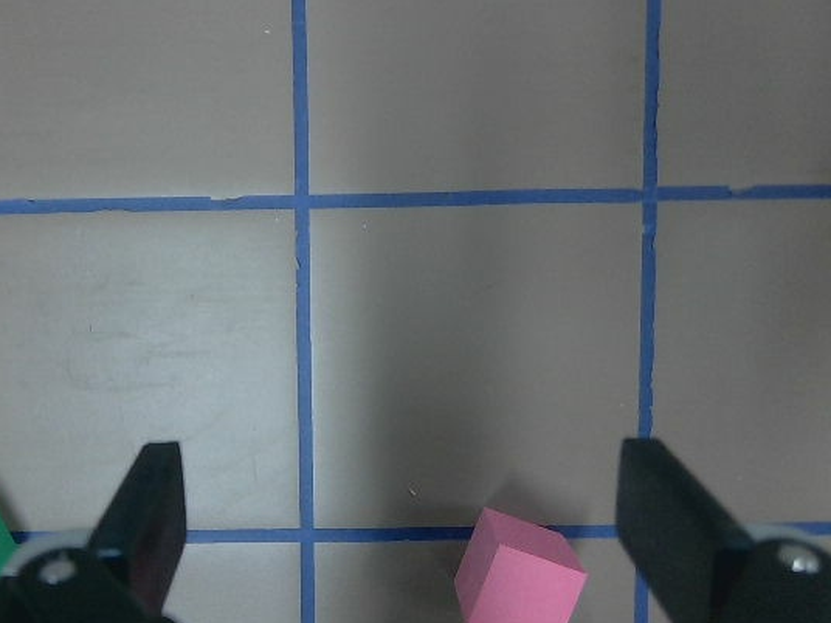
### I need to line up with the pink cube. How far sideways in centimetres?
Right 9.4 cm

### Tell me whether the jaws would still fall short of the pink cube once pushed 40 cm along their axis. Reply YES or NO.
NO

